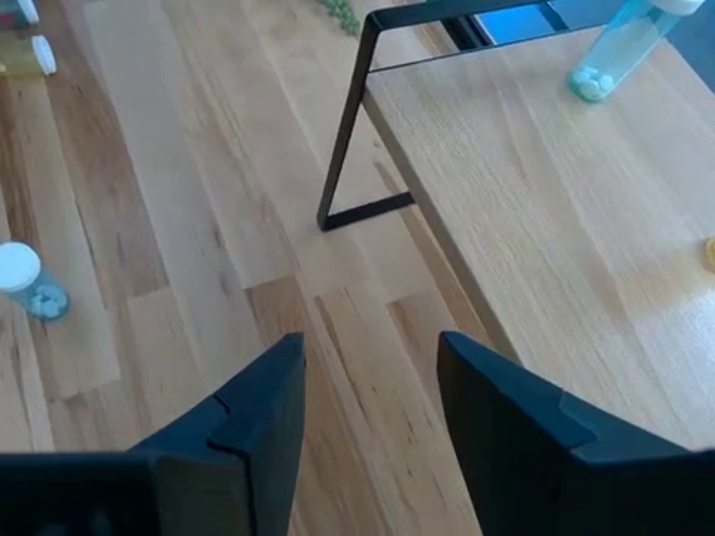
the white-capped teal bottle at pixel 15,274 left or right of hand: Left
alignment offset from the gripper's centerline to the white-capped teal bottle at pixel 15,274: Left 18.0 centimetres; down 3.6 centimetres
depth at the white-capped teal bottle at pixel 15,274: 25.3 centimetres
